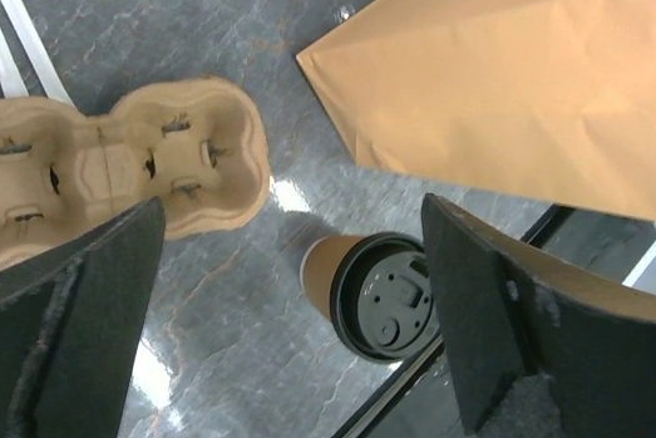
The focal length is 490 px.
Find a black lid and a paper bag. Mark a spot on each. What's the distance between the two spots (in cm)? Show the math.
Black lid: pixel (383, 309), depth ≈ 32.1 cm
Paper bag: pixel (522, 69), depth ≈ 24.5 cm
Difference in the image plane ≈ 15.5 cm
Depth difference = 32.1 − 24.5 = 7.6 cm
Straight-line distance = √(difference in the image plane² + depth difference²) = √(15.5² + 7.6²) = 17.3 cm
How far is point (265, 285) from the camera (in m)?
0.40
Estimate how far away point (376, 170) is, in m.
0.44
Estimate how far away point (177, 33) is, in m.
0.38
